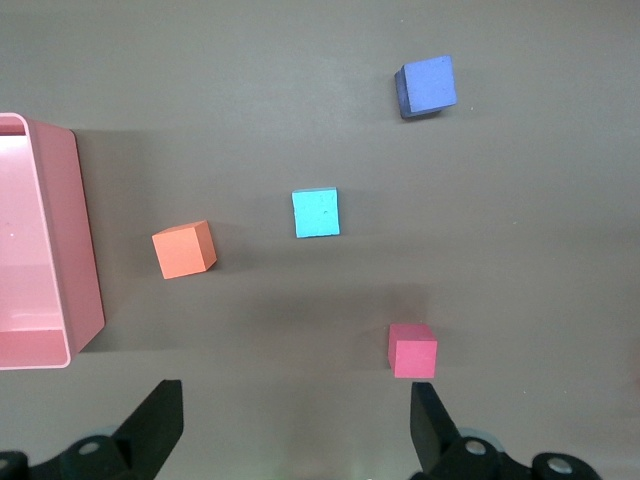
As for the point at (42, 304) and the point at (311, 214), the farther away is the point at (42, 304).
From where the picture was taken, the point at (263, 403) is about 634 mm away.
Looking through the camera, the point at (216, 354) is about 615 mm away.
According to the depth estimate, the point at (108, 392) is 627 mm from the camera.
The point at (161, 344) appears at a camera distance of 611 mm.
